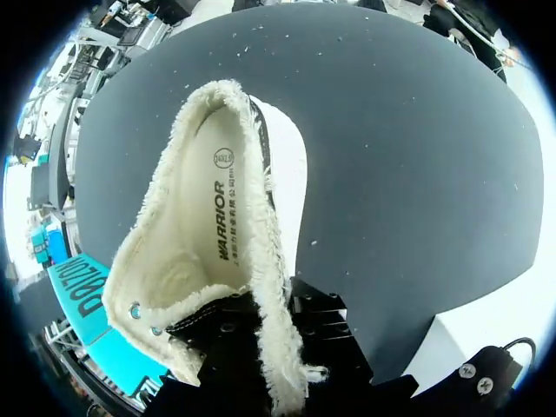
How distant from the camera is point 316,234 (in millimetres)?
151

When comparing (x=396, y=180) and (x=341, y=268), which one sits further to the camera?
(x=341, y=268)

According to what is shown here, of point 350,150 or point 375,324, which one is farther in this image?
point 375,324

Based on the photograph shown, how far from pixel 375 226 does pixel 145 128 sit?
27.9 centimetres

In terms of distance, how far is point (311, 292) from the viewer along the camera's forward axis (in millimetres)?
91

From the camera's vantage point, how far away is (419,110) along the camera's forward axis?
11.4cm

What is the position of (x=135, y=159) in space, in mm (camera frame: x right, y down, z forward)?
(-191, -70, 173)

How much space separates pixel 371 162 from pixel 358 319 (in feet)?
0.508

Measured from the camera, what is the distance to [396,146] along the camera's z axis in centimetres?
12.6

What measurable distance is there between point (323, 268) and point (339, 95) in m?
0.152

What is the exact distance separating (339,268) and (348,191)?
0.067m

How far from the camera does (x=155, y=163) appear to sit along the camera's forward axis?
16.7cm

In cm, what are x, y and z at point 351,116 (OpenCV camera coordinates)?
(5.6, -8.0, 12.9)

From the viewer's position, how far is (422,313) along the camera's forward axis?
0.145 metres

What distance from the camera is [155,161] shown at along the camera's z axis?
16.7 cm

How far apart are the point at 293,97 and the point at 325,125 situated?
0.037 meters

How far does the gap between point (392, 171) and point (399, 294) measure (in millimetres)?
122

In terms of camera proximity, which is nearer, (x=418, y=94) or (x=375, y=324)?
(x=418, y=94)

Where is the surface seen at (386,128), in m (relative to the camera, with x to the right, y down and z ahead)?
(0.087, -0.072, 0.125)

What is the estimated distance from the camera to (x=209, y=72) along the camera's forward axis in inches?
5.50

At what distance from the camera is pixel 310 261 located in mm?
156
